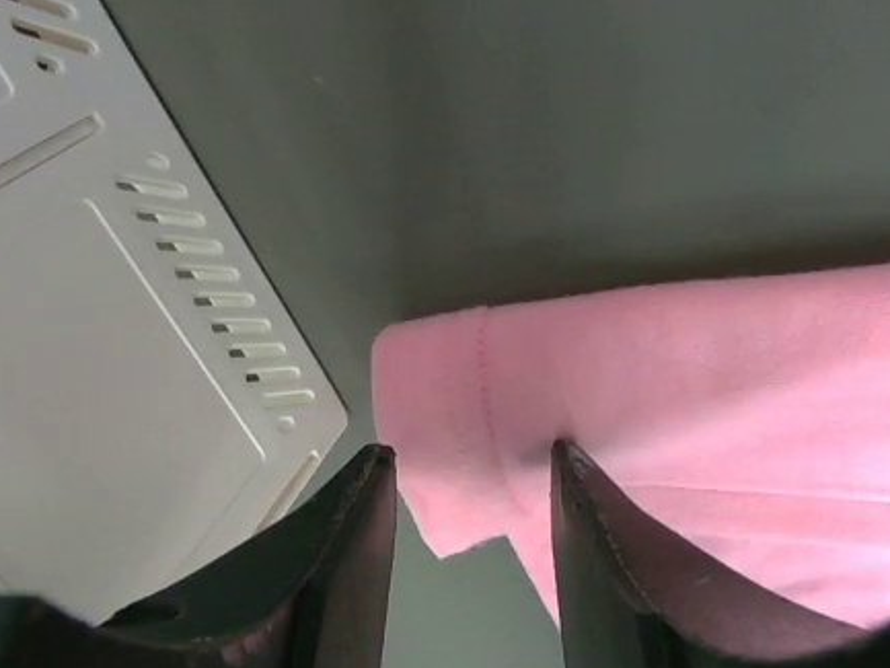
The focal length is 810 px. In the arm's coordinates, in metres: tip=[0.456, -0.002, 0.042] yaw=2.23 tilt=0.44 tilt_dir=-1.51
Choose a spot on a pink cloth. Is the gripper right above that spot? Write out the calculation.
Pink cloth: at (880, 438)
Going straight down, the gripper lands at: (483, 439)
Gap right in the image ~ 0.065 m
Gap up in the image ~ 0.018 m
Image right, in the arm's axes = (cos(yaw), sin(yaw)) = (cos(2.23), sin(2.23)) = (-0.612, 0.790)
Image up, in the arm's axes = (-sin(yaw), cos(yaw)) = (-0.790, -0.612)
Move = gap right * image right + gap up * image up = 0.065 * (-0.612, 0.790) + 0.018 * (-0.790, -0.612) = (-0.054, 0.040) m
Target = tip + move = (0.456, -0.002) + (-0.054, 0.040) = (0.402, 0.038) m
Distance to move = sqrt((-0.054)**2 + 0.040**2) = 0.067 m
Lined up (within 0.02 m)? 0.067 >= 0.02, so no
